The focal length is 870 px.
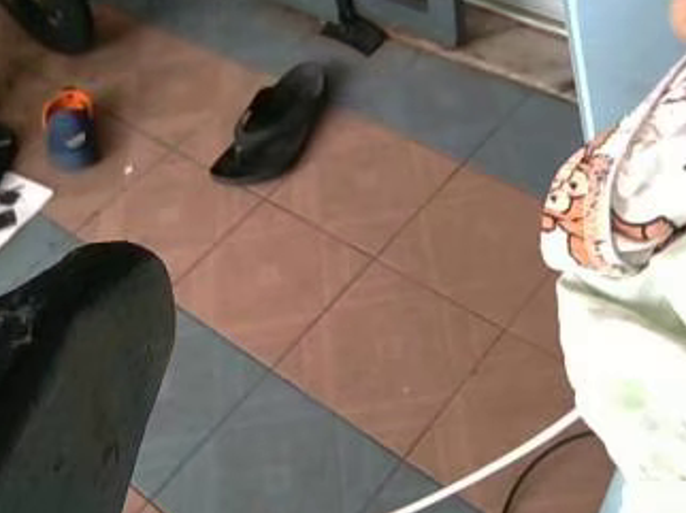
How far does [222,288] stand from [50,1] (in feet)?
1.811

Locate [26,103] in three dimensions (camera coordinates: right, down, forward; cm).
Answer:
(-49.1, -24.0, 136.6)

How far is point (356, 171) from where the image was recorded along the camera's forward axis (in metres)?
1.154

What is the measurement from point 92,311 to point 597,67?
32.8 centimetres

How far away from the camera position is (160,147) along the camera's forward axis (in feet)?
4.100

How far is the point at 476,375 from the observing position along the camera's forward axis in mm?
955

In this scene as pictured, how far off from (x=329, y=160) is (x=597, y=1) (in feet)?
2.716

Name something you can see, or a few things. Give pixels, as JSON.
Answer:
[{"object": "white cable", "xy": [437, 497]}]

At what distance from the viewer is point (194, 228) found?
1.150 metres

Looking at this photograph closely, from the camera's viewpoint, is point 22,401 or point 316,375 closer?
point 22,401

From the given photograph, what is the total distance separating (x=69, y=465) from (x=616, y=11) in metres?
0.335

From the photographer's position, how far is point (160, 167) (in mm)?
1230

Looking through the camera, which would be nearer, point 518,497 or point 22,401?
point 22,401

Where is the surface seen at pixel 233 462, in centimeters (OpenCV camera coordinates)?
(-11.8, 22.5, 95.1)

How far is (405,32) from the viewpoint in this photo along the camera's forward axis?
4.195 ft

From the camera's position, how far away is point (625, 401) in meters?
0.240

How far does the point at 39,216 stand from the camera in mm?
1223

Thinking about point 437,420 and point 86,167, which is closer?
point 437,420
